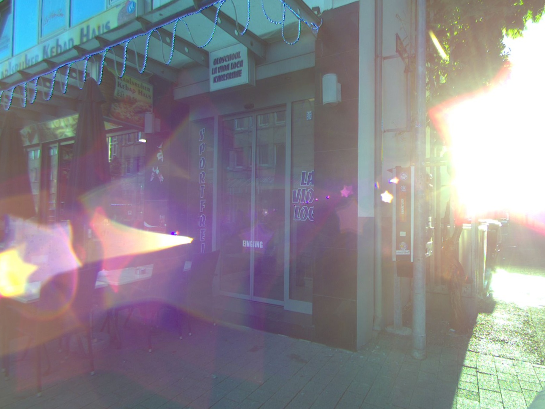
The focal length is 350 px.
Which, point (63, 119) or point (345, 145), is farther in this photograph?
point (63, 119)

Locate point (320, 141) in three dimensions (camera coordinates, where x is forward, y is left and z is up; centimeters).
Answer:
(391, -54, 68)

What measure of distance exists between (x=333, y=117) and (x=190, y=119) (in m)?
2.63

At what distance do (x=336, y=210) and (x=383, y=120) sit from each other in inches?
48.3

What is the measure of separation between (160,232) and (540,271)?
34.0 feet

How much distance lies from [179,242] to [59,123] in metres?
3.89

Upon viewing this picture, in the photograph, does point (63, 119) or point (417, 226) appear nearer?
point (417, 226)

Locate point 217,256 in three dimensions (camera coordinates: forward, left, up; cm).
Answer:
(606, 93, -85)

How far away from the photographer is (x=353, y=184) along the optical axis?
3661 millimetres

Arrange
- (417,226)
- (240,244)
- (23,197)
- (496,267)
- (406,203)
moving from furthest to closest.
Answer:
(496,267)
(240,244)
(23,197)
(406,203)
(417,226)

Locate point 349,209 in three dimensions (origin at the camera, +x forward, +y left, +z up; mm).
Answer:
(3655, -810, -46)

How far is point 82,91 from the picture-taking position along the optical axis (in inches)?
146

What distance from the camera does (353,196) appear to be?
142 inches

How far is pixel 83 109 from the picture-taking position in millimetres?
3687

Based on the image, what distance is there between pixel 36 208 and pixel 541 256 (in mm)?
16456

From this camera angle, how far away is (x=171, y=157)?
5.26 m

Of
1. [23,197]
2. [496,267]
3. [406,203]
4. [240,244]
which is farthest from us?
[496,267]

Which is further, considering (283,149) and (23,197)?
(283,149)

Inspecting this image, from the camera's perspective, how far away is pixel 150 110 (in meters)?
5.30

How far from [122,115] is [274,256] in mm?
3701

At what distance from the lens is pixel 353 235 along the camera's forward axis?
3.63 meters

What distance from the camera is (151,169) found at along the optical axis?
545 centimetres

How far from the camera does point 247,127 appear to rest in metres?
6.88
